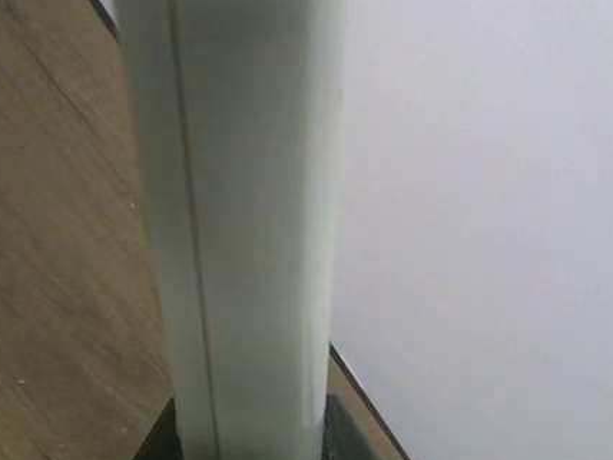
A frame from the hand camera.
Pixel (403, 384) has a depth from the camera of 59 cm.
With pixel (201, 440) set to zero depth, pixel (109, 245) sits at 27 cm.
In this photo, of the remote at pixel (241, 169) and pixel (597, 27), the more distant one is pixel (597, 27).
